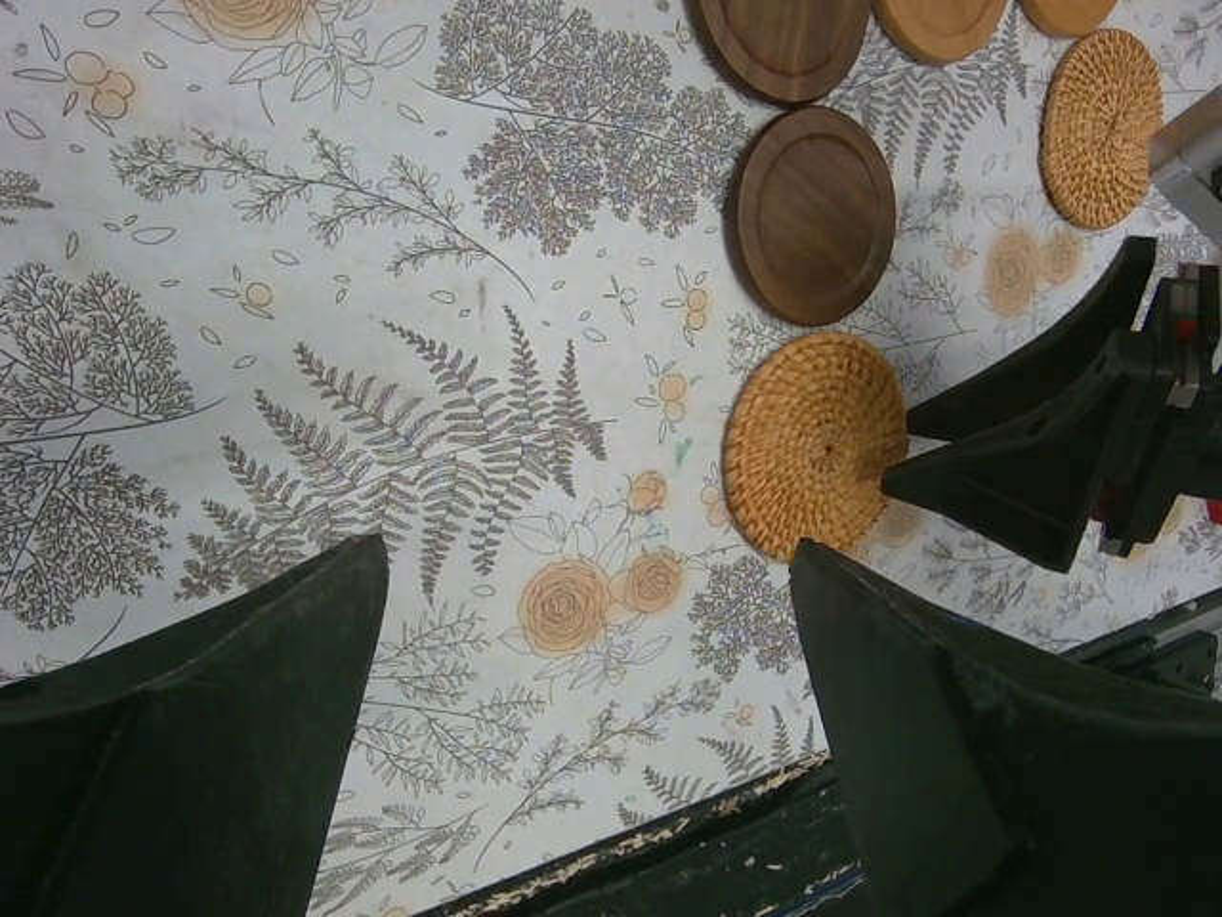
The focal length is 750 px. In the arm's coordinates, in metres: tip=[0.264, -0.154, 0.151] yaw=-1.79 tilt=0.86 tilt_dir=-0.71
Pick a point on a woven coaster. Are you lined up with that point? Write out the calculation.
Woven coaster: pixel (816, 430)
Spot straight below the gripper: (414, 469)
Gap right in the picture ≈ 0.181 m
Gap up in the picture ≈ 0.006 m
Picture right, in the arm's axes = (cos(yaw), sin(yaw)) = (cos(-1.79), sin(-1.79)) = (-0.217, -0.976)
Picture up, in the arm's axes = (-sin(yaw), cos(yaw)) = (0.976, -0.217)
Move = gap right × picture right + gap up × picture up = 0.181 × (-0.217, -0.976) + 0.006 × (0.976, -0.217) = (-0.033, -0.178) m
Goal = tip + move = (0.264, -0.154) + (-0.033, -0.178) = (0.231, -0.332) m
Distance to move = √((-0.033)² + (-0.178)²) = 0.181 m
Lined up (within 0.02 m)? 0.181 ≥ 0.02, so no
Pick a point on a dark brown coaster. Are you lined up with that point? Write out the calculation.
Dark brown coaster: pixel (812, 195)
Spot straight below the gripper: (414, 469)
Gap right in the picture ≈ 0.168 m
Gap up in the picture ≈ 0.107 m
Picture right, in the arm's axes = (cos(yaw), sin(yaw)) = (cos(-1.79), sin(-1.79)) = (-0.217, -0.976)
Picture up, in the arm's axes = (-sin(yaw), cos(yaw)) = (0.976, -0.217)
Move = gap right × picture right + gap up × picture up = 0.168 × (-0.217, -0.976) + 0.107 × (0.976, -0.217) = (0.068, -0.187) m
Goal = tip + move = (0.264, -0.154) + (0.068, -0.187) = (0.332, -0.341) m
Distance to move = √(0.068² + (-0.187)²) = 0.199 m
Lined up (within 0.02 m)? 0.199 ≥ 0.02, so no
